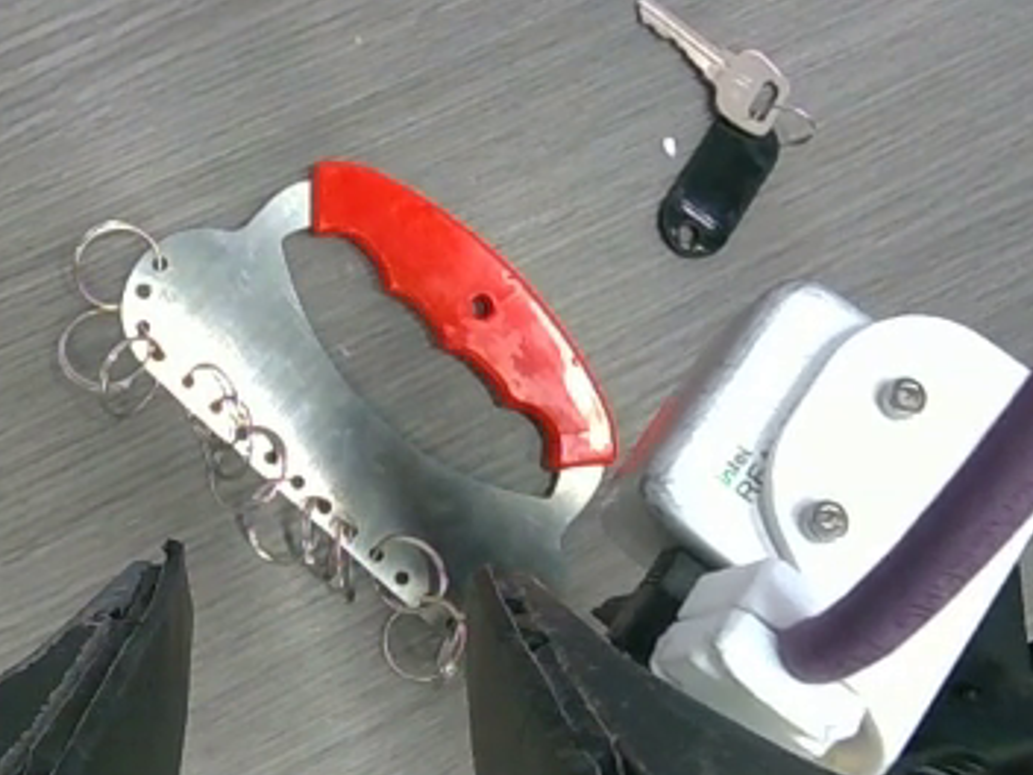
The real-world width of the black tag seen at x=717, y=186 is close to 2.2 cm.
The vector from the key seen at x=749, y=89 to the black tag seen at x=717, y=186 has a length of 3.0 cm.
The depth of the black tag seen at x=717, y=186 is 33.5 cm.
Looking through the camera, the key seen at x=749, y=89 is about 33.6 cm away.
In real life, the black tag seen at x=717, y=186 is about 4.1 cm long.
